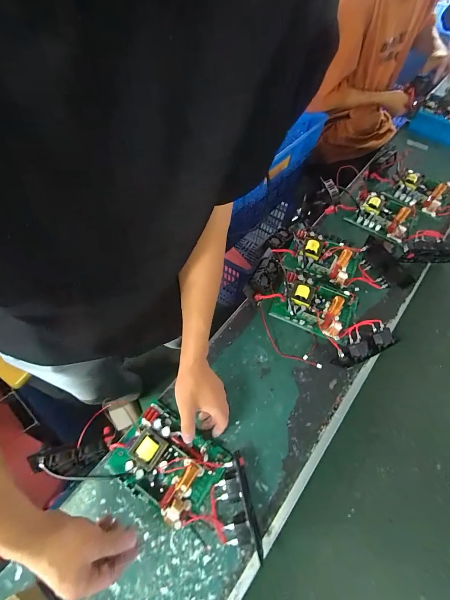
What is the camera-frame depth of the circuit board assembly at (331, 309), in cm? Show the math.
Edges: (259, 265), (377, 354)
Physical size parallel to the image plane: about 30.9 cm
Size in the image = sqrt((377 - 259)^2 + (354 - 265)^2) = 148 px
Focal length: about 260 px
Depth = focal length * physical size / size in the image = 260 * 30.9 / 148 = 54.3 cm
